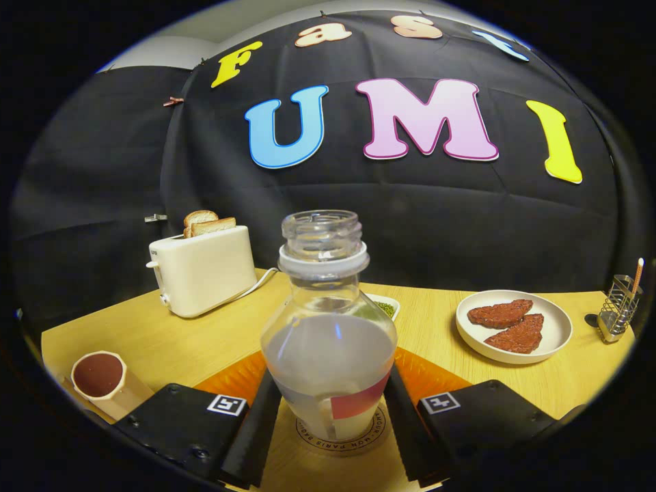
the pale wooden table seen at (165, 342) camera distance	0.273 m.
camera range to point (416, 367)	0.099 m.
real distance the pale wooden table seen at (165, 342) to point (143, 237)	0.875 m.
